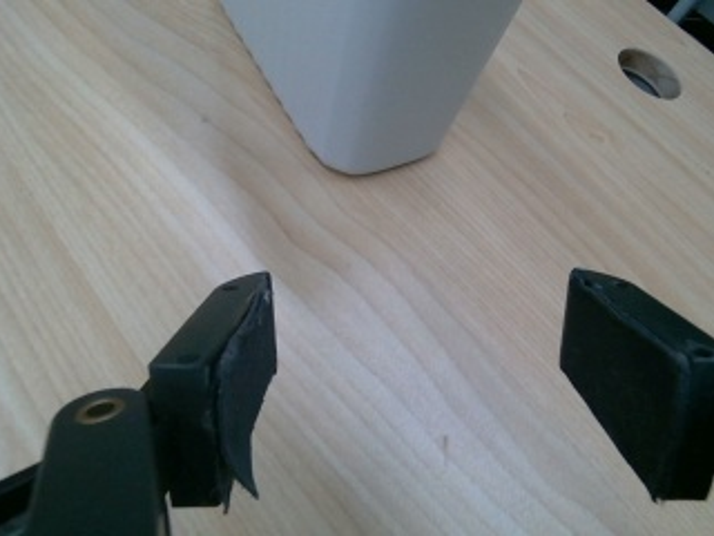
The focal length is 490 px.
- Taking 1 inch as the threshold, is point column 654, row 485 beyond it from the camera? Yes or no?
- yes
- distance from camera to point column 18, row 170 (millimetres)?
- 186 millimetres
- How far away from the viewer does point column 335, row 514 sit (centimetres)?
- 15.4 centimetres
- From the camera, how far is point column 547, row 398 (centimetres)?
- 19.0 centimetres
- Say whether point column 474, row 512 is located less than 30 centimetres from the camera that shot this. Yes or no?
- yes
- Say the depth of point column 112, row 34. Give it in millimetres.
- 229 millimetres
